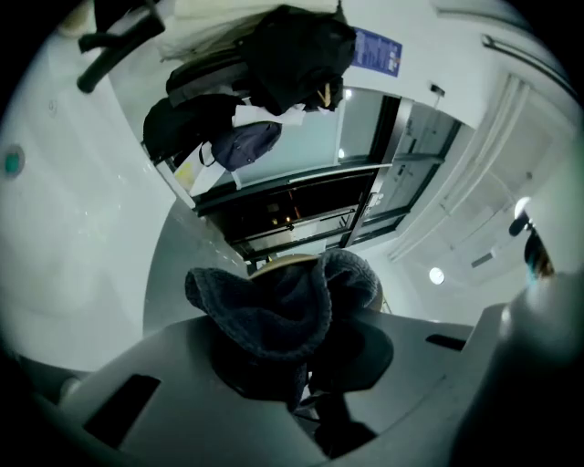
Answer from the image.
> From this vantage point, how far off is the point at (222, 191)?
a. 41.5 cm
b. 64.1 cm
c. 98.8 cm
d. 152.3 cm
d
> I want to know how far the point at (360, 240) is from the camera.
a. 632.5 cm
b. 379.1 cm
b
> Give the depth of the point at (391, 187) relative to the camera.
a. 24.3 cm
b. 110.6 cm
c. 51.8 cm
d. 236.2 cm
d
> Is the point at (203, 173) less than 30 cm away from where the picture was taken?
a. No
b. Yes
a
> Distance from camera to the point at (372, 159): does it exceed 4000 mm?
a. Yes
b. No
b
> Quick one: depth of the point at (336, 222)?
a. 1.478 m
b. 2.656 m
b
